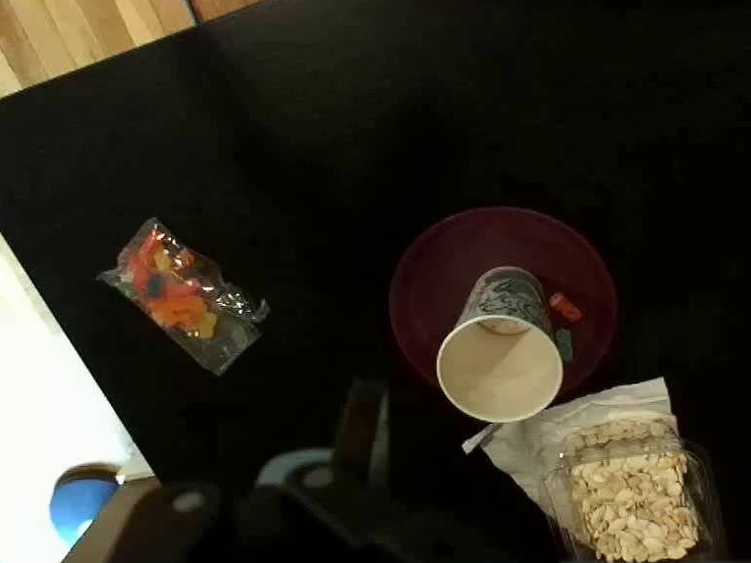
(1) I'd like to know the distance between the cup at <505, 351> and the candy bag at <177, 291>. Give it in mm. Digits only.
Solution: 288
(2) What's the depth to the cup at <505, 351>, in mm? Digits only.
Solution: 591
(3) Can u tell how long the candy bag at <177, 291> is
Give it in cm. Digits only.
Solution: 13.4
